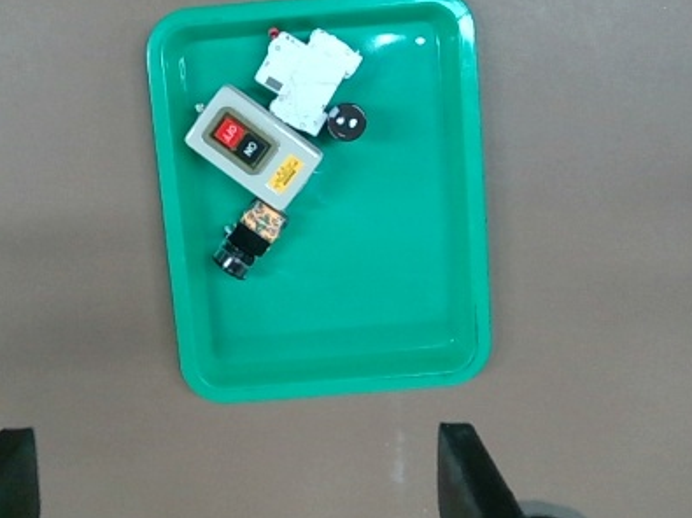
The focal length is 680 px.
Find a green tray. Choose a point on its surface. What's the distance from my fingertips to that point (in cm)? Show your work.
Where the fingertips would meet: pixel (241, 439), depth ≈ 16.4 cm
Green tray: pixel (419, 279), depth ≈ 59.3 cm
Ahead = object depth - fingertip depth = 59.3 - 16.4 = 42.9 cm
Right of the fingertips ≈ 12.8 cm
Down from the fingertips ≈ 2.2 cm
Distance = √(ahead² + right² + down²) = √(42.9² + 12.8² + 2.2²) = 44.8 cm
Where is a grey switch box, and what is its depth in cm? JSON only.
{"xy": [253, 142], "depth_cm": 52.9}
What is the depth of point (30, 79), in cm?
57.8
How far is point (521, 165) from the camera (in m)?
0.581
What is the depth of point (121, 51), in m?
0.573
